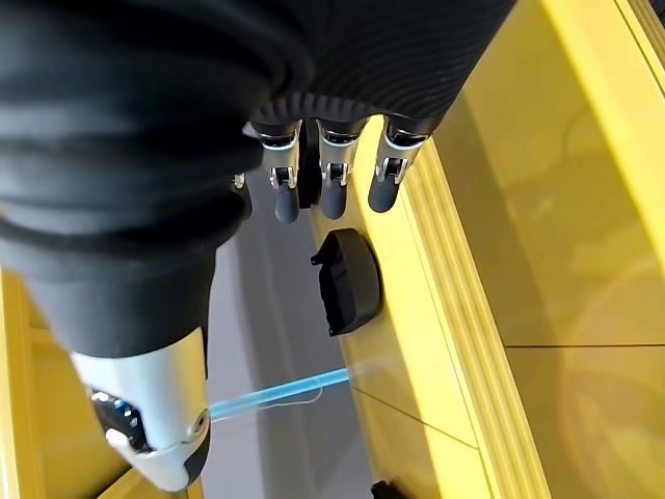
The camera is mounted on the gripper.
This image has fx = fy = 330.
Measure how much further back pixel (583, 265) is relative to pixel (44, 73). I need it in meters. Digits only.
0.489

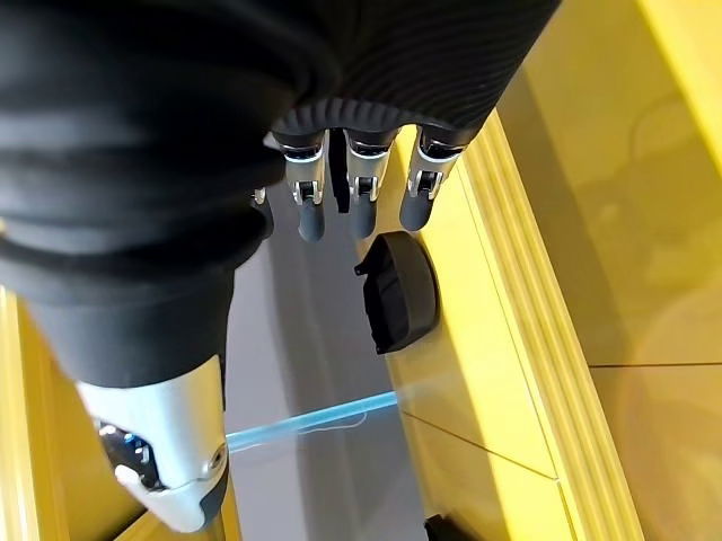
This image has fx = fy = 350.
Measure how much further back pixel (700, 257) is relative to pixel (512, 162). I need it in meters. Digits only.
0.183

